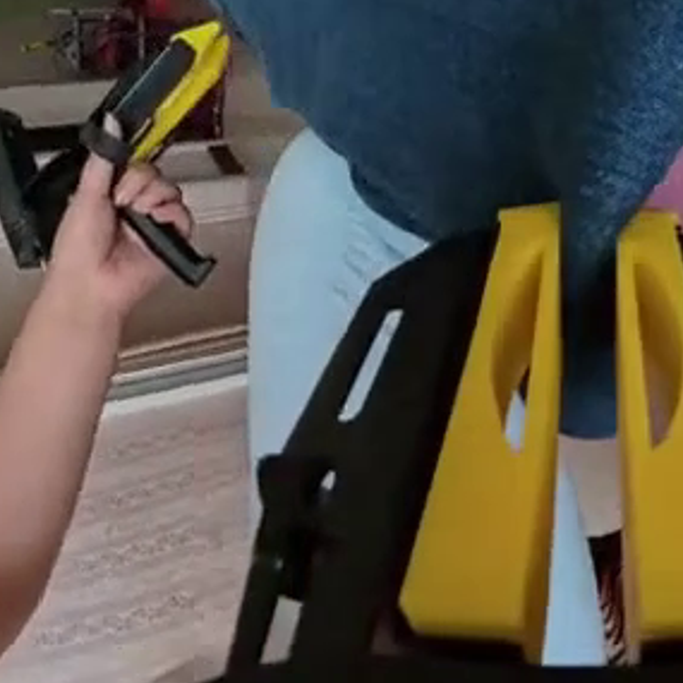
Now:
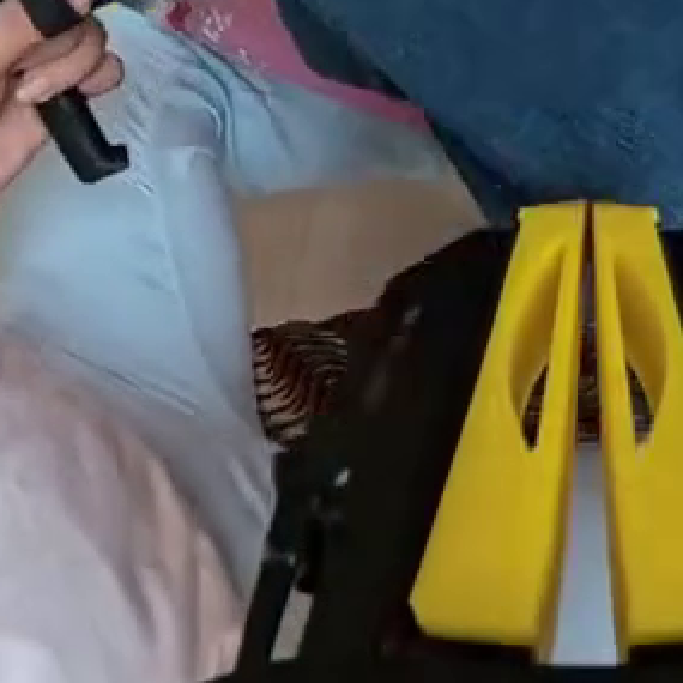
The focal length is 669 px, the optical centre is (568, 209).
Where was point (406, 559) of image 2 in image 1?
on the gripper
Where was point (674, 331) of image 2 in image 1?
moved
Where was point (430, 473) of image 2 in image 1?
on the gripper
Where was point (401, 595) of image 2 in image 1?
on the gripper
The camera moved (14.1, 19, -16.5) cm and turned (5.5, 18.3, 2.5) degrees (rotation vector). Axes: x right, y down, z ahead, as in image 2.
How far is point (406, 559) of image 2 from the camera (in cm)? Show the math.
Same point in image 1: it moves with the camera, so can't triangulate
Depth ≈ 6.3 cm
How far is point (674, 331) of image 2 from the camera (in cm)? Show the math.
Same point in image 1: it moved, so can't triangulate
Depth ≈ 9.1 cm
